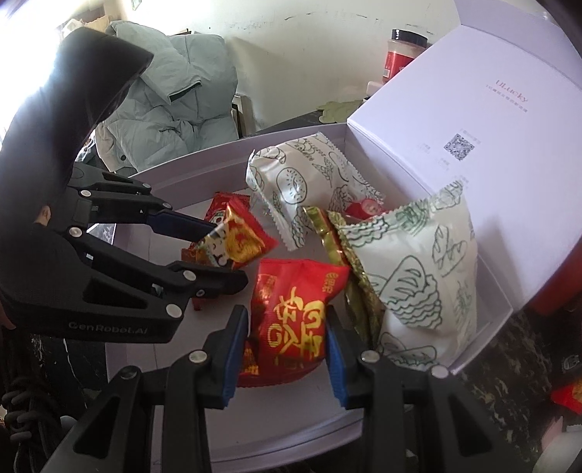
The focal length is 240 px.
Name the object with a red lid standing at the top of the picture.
A jar
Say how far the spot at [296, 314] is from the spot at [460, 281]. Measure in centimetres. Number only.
7.6
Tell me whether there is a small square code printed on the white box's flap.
Yes, there is.
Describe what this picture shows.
Black robotic grippers reach into an open white box holding several shiny, colourful snack-like packets, with a jar and a grey cloth item in the background.
